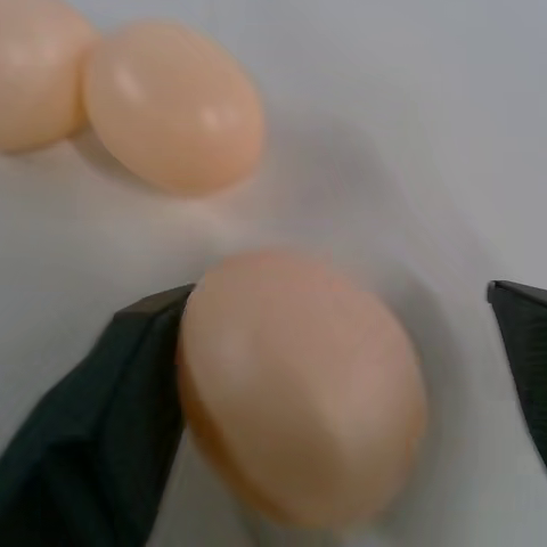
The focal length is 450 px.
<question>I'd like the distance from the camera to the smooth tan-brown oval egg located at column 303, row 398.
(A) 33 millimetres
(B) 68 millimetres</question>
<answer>B</answer>
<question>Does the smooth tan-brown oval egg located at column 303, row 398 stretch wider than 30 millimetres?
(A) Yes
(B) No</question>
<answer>A</answer>
